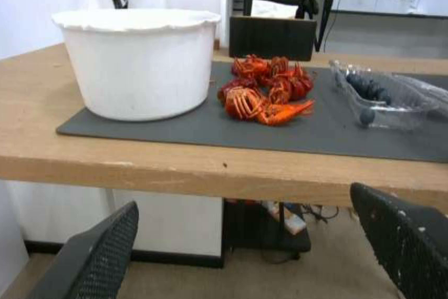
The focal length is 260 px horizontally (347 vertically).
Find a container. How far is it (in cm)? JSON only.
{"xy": [142, 61], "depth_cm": 30.5}
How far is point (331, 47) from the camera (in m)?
2.865
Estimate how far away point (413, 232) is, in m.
0.082
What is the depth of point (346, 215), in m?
1.539
